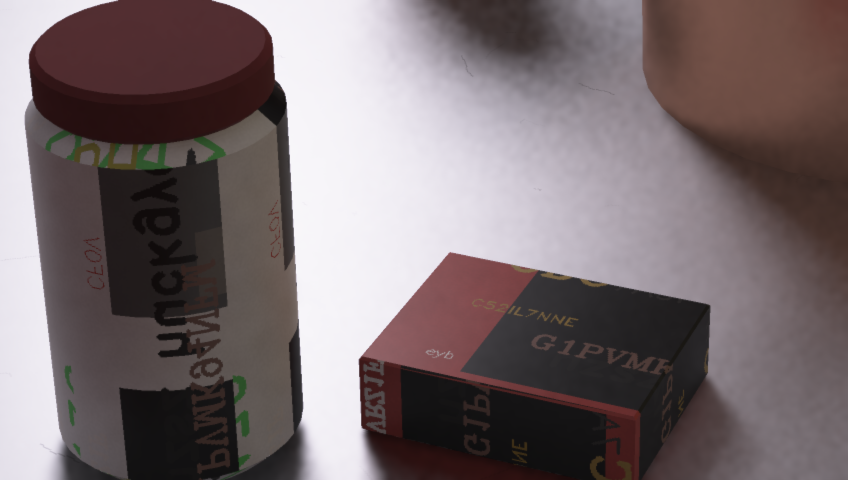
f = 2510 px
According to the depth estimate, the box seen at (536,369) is 73.5 centimeters from the camera.
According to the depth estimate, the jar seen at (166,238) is 68.4 centimeters from the camera.
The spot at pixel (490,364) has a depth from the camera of 73.7 centimeters.
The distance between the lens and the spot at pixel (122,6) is 71.6 centimeters.
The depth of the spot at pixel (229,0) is 103.0 centimeters.
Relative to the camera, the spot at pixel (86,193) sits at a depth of 68.1 centimeters.
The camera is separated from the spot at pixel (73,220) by 68.8 centimeters.
